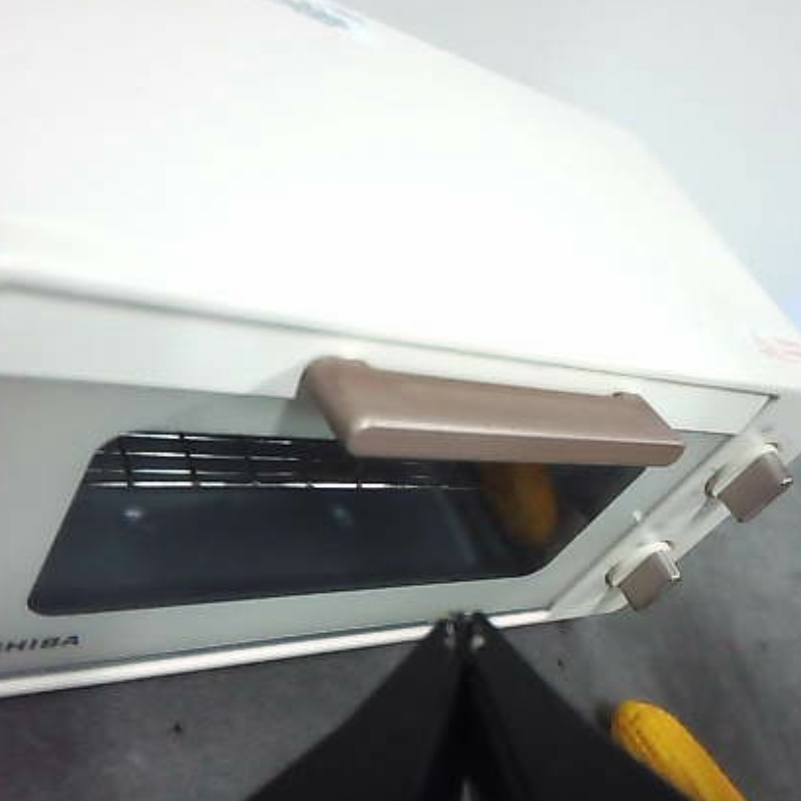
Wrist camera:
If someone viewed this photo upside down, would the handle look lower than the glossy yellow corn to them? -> yes
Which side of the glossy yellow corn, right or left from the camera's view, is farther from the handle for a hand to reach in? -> right
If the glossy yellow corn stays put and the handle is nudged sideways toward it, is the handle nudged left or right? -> right
